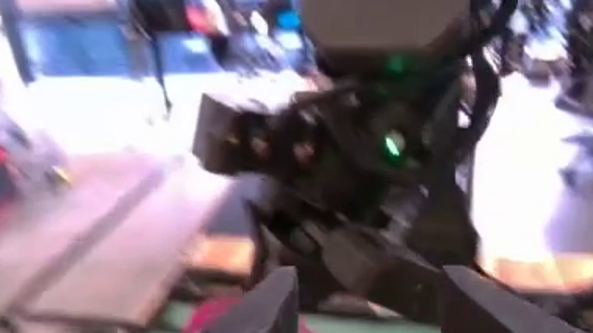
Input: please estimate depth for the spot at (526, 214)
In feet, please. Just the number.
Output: 8.0
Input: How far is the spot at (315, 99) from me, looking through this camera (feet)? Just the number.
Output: 0.7
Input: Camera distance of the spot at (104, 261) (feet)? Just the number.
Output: 7.9
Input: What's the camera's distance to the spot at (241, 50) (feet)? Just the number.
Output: 13.8
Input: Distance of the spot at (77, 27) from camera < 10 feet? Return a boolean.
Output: false
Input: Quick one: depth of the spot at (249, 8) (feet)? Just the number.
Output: 13.5
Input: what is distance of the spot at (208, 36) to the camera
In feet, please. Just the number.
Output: 13.7
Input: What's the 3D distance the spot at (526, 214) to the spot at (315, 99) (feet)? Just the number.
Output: 8.3
